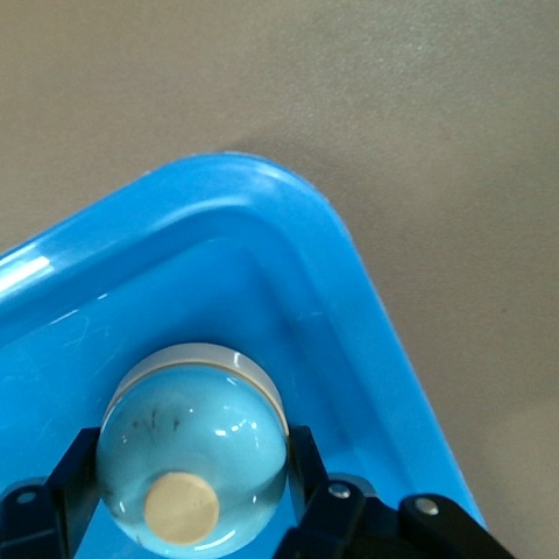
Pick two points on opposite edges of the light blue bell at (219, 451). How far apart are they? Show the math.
Real size ≈ 5.6 cm
Endpoints: (97, 451), (288, 451)
Size in pixels = 288 − 97 = 191 px
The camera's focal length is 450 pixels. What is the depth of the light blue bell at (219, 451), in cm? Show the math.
Distance from the camera = focal length × real size ÷ size in pixels = 450 × 5.6 ÷ 191 = 13.2 cm
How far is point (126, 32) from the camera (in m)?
0.14
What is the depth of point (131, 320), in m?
0.15
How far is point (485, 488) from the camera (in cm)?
16.5
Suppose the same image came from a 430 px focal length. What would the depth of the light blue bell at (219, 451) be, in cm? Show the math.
Distance from the camera = focal length × real size ÷ size in pixels = 430 × 5.6 ÷ 191 = 12.6 cm
